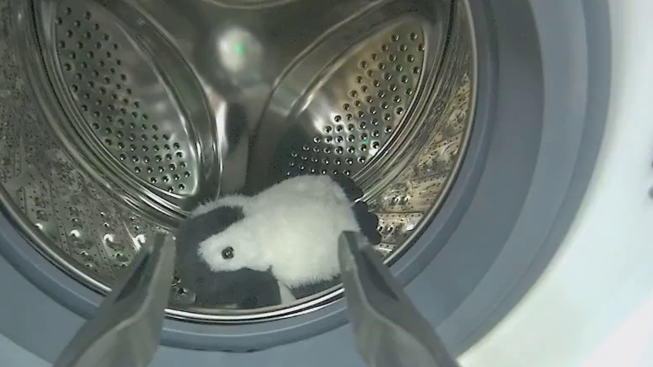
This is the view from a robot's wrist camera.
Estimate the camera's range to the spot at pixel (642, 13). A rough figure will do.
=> That's 168 millimeters.
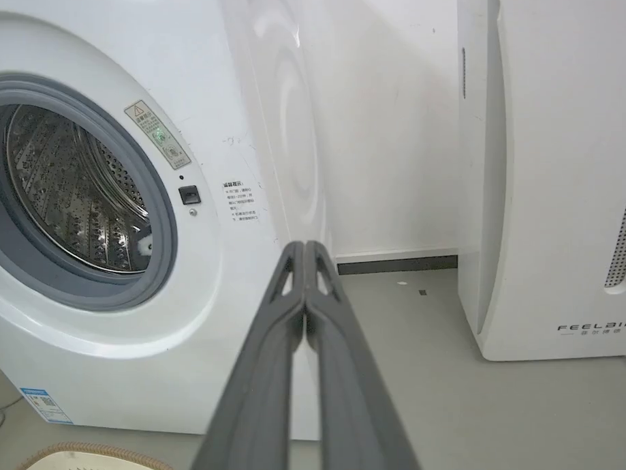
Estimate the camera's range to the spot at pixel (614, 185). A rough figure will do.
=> That's 458 millimeters.
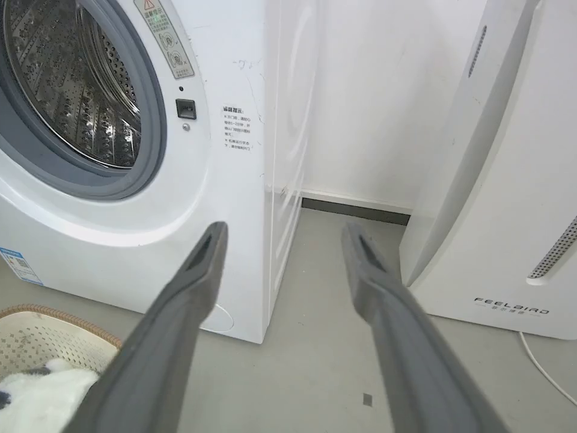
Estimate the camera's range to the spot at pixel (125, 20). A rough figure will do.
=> That's 297 millimeters.
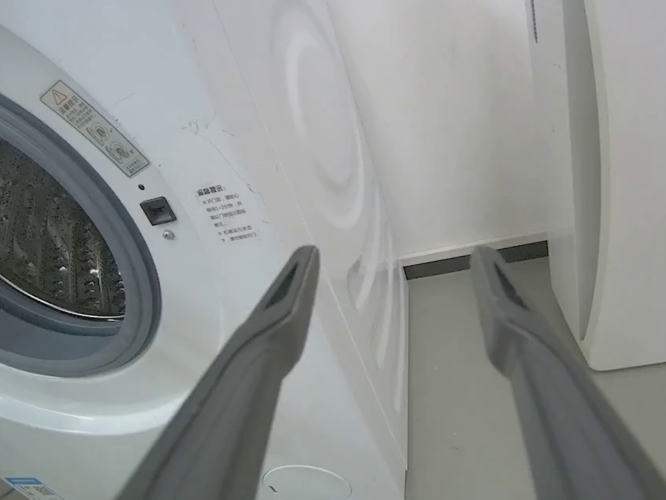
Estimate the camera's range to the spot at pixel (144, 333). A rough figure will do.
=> That's 422 millimeters.
